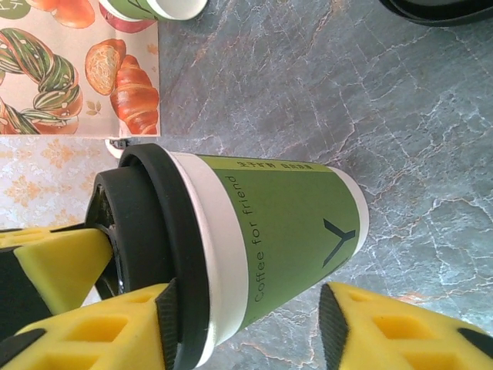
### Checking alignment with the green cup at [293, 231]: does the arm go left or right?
Right

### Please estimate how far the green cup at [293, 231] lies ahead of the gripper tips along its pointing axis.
3 centimeters

